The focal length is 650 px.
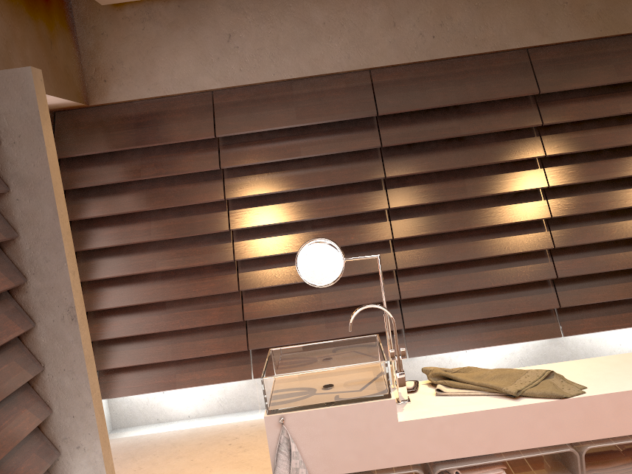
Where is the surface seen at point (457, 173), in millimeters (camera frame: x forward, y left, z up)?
(4032, -878, 393)

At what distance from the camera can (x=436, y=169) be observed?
395 cm

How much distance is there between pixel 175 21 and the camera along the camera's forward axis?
3.95m

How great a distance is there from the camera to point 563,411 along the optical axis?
2.09m

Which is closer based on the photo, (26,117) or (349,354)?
(349,354)

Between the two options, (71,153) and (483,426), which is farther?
(71,153)

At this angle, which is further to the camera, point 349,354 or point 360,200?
point 360,200

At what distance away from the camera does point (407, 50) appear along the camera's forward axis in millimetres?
3950

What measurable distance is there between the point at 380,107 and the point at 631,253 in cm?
181

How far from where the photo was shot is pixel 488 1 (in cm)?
391

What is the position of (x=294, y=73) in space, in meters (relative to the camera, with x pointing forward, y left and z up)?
(3.97, 0.13, 0.99)

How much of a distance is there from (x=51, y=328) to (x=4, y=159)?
0.72 m

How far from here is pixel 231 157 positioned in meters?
3.98

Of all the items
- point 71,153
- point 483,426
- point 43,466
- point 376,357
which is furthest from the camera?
point 71,153

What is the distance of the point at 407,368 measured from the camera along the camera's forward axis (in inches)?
168

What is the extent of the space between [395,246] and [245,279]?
96 centimetres

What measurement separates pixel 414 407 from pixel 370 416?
0.61 ft

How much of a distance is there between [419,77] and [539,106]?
2.46ft

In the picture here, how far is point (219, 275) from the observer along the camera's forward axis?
4.09 metres

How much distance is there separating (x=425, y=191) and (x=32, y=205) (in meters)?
2.24

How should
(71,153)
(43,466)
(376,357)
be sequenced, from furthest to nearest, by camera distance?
(71,153) > (43,466) > (376,357)

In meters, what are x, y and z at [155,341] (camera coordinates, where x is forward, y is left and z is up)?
(4.15, 1.01, -0.66)

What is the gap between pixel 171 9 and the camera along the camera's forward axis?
3943 millimetres
